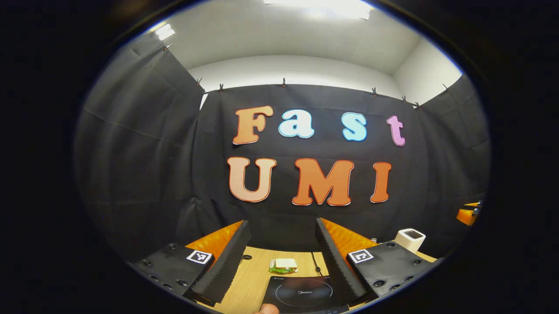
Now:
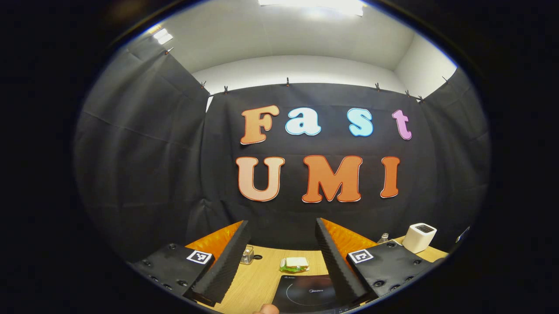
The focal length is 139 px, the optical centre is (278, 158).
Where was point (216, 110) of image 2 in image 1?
[210, 108]
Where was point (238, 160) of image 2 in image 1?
[230, 160]
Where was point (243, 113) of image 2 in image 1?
[237, 112]
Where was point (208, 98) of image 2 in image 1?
[203, 96]
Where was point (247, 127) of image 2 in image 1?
[240, 127]
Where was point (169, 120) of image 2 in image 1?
[163, 117]
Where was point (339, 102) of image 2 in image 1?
[334, 106]
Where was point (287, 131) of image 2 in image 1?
[280, 133]
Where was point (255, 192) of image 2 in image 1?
[246, 192]
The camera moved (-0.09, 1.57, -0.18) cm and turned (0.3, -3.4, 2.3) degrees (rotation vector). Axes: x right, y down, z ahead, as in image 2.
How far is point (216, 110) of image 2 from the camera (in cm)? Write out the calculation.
In image 1: (210, 108)
Lens distortion: too large to triangulate
Depth by eye ~ 104.6 cm
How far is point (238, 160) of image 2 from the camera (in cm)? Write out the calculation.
In image 1: (230, 160)
Lens distortion: small
Without the rotation = (230, 160) rotated by (-0.3, 3.4, -2.3) degrees = (239, 162)
Shift in y = 162 - 160 = 2 px, too small to triangulate
Depth by eye ~ 92.2 cm
